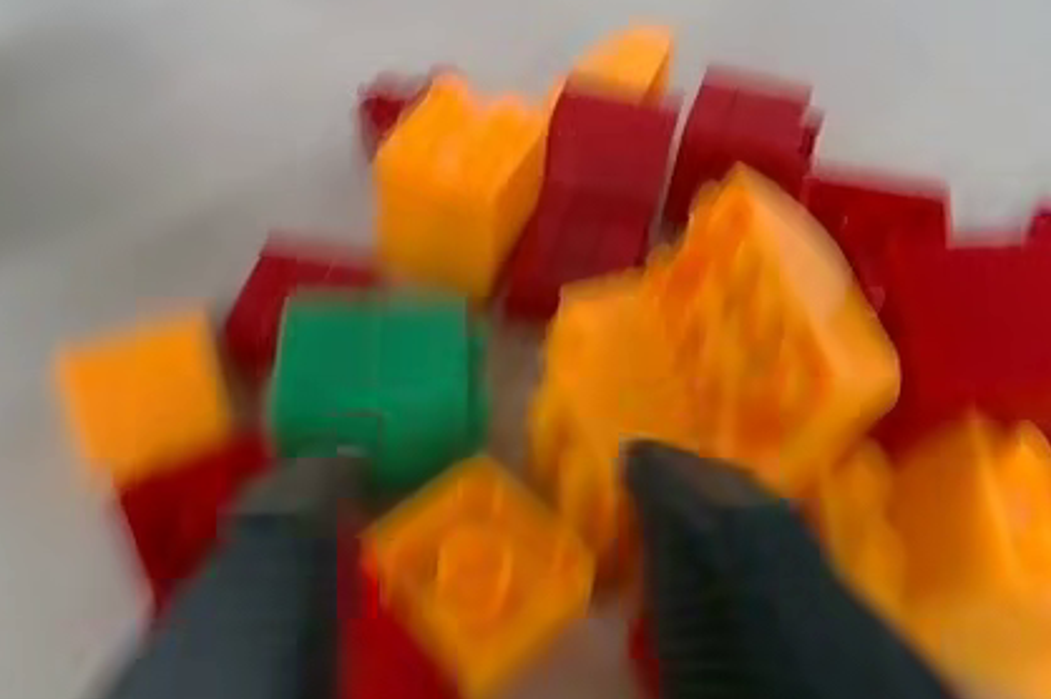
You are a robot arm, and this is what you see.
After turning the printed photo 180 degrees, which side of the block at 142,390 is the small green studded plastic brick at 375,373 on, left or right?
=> left
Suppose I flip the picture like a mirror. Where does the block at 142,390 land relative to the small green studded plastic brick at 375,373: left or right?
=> right
